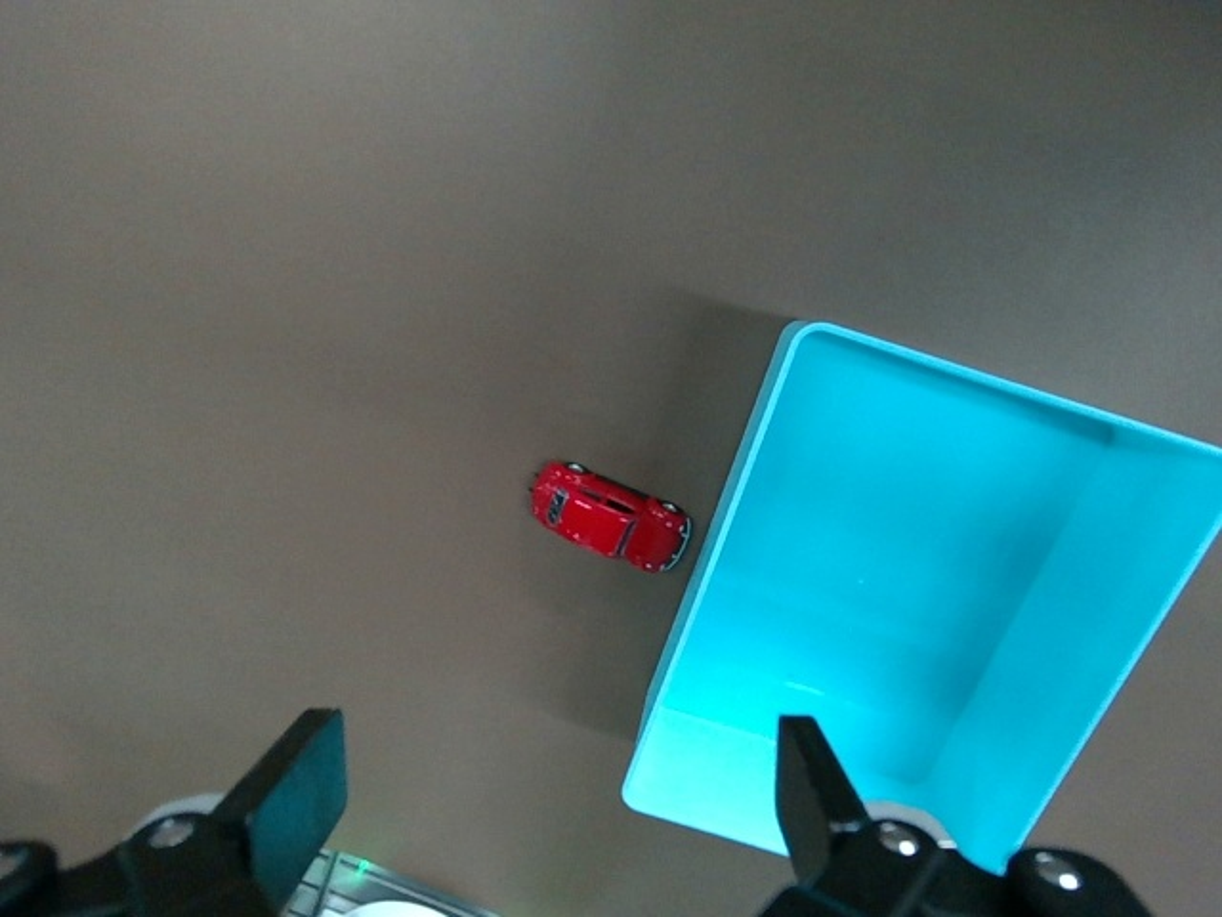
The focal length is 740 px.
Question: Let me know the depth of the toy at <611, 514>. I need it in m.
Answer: 0.469 m

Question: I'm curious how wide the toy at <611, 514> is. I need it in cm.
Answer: 4.8 cm

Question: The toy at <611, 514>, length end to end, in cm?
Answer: 10.8 cm

